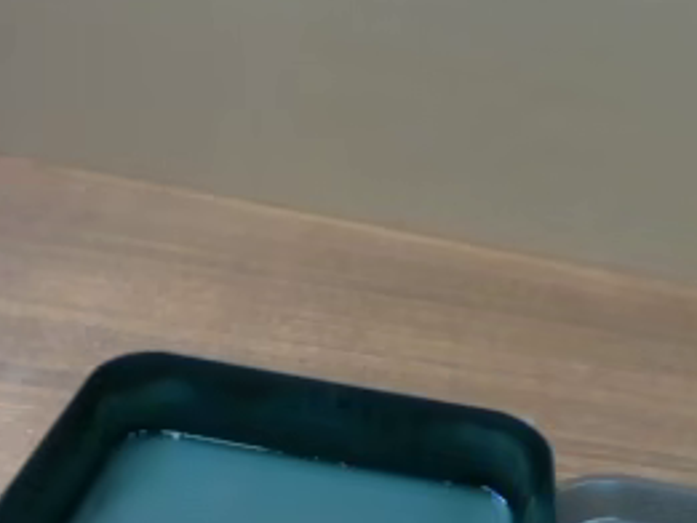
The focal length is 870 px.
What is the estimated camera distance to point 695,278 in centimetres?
60.5

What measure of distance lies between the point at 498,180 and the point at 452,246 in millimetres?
56

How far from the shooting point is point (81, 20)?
60.2 centimetres

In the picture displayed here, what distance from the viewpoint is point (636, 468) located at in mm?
403

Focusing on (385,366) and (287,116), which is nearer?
(385,366)

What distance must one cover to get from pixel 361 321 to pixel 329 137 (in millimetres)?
161

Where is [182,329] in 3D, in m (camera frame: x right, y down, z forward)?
(-0.084, 0.036, 0.469)

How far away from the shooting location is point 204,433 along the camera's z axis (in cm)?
37.7

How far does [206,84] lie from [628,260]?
1.034ft

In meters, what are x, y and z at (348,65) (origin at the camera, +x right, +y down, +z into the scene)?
(0.003, -0.127, 0.583)

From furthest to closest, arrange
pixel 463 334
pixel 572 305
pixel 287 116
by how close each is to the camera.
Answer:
pixel 287 116 → pixel 572 305 → pixel 463 334

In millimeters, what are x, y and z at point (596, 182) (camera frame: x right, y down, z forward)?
(172, -55, 588)

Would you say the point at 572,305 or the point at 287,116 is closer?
the point at 572,305

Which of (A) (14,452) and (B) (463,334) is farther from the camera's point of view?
(B) (463,334)

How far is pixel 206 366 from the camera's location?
367mm

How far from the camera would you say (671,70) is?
0.547 meters

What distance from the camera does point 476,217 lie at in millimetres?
614

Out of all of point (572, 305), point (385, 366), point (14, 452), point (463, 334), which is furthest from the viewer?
point (572, 305)

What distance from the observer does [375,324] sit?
0.498m

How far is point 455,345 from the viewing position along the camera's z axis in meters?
0.487

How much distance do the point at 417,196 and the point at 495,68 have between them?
0.104m

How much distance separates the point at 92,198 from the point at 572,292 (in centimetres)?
32.3

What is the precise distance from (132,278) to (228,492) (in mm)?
193
